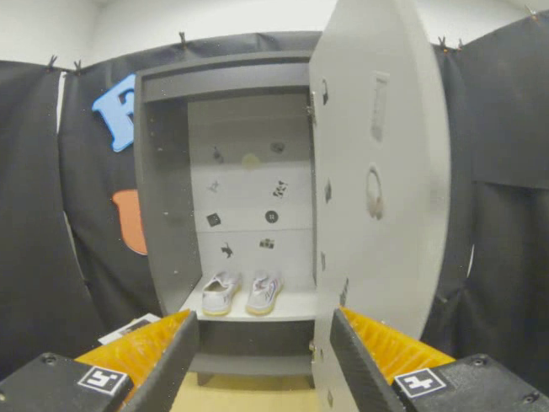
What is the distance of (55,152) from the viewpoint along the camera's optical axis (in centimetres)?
86.3

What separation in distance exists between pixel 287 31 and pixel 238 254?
0.970 meters

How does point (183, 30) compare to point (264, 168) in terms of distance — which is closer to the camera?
point (264, 168)

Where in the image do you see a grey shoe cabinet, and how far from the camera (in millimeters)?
[163,178], 597 millimeters

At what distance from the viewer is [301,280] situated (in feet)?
2.626

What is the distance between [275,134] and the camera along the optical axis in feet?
2.463

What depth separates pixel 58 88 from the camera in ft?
2.727

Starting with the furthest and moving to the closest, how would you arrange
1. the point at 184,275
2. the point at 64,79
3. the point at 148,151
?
the point at 64,79
the point at 184,275
the point at 148,151

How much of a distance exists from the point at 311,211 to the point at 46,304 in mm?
1134

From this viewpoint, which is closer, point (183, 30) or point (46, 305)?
point (46, 305)

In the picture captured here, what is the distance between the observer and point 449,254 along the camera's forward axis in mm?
883

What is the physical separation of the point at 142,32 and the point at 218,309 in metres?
1.483

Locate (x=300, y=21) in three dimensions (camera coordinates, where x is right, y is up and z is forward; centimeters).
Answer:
(12.5, 93.1, 91.8)

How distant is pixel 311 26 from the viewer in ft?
3.002

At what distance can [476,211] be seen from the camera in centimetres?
83.4

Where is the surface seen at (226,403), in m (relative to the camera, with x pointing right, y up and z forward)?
(-0.124, -0.624, 0.537)

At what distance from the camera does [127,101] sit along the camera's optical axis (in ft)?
3.110

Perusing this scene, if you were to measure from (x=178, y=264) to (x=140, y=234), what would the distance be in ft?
1.419
